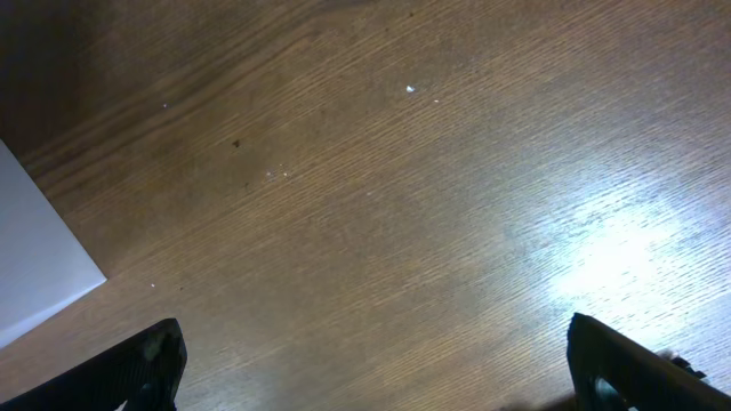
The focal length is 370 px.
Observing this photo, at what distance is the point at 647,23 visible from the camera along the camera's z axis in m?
0.229

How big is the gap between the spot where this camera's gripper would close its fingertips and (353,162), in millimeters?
169

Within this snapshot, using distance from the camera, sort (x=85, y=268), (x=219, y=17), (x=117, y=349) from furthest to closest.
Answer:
(x=85, y=268) → (x=219, y=17) → (x=117, y=349)

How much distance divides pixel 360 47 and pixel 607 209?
0.197 metres

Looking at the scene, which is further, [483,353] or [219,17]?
[483,353]

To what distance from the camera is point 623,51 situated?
232 mm

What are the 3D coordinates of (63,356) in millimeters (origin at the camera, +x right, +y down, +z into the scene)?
(-234, 119, 287)

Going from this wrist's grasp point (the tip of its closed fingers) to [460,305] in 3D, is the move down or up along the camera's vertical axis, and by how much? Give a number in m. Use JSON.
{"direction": "down", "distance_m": 0.037}

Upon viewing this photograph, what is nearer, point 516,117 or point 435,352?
point 516,117

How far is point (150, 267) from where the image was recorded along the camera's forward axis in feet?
0.891

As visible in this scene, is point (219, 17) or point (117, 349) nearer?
point (117, 349)

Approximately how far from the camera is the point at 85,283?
257 mm

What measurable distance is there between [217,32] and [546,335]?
1.013ft

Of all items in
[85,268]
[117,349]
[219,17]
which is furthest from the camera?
[85,268]

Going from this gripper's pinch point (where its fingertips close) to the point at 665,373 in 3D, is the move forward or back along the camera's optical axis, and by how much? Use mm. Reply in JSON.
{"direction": "back", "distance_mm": 30}

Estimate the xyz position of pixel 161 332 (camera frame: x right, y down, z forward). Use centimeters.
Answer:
(-4.7, 3.0, 8.6)

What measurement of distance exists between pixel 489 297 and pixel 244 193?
0.187 meters

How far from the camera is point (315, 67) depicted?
243mm

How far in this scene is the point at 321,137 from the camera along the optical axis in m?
0.250

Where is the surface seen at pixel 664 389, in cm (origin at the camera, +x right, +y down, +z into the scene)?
(5.2, 3.2, 6.4)

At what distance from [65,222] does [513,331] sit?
33.6cm

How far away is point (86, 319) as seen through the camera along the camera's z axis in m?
0.281

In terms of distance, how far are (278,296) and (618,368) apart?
9.00 inches

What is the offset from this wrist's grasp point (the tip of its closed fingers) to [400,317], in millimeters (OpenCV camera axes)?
(28, 47, 173)

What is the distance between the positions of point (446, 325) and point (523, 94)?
16.8 centimetres

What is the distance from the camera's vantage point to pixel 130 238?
26.9cm

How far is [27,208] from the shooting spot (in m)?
0.249
